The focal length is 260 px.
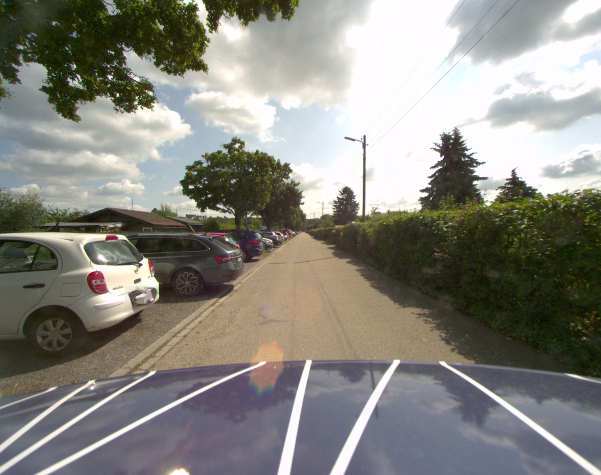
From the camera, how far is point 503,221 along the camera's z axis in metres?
3.77

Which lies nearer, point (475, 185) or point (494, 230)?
point (494, 230)

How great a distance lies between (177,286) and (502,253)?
21.1ft

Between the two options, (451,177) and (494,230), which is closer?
(494,230)

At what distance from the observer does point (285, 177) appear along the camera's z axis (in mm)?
16234

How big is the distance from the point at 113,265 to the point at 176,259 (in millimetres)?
1577

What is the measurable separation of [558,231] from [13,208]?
20860mm

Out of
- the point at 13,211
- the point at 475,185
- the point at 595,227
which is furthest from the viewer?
the point at 475,185

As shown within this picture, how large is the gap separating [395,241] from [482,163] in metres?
27.9

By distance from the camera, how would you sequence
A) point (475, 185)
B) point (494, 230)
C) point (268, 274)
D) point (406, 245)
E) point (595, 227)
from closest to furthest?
point (595, 227), point (494, 230), point (406, 245), point (268, 274), point (475, 185)

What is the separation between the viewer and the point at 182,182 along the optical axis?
48.3 feet

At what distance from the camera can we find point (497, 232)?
3.65 m

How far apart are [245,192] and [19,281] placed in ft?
37.0

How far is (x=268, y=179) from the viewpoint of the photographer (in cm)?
1666

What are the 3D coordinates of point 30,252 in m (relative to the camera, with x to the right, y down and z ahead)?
(-3.44, 0.19, 3.46)

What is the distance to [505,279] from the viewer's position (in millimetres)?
3681

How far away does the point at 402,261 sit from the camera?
7.60 m

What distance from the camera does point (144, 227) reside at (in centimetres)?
1866

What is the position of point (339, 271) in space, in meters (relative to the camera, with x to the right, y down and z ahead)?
(1.55, 1.31, 10.26)

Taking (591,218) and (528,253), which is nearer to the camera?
(591,218)

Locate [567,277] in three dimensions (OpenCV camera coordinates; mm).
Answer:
(3114, 471, 2934)

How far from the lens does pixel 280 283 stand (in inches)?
321

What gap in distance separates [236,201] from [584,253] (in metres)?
13.3
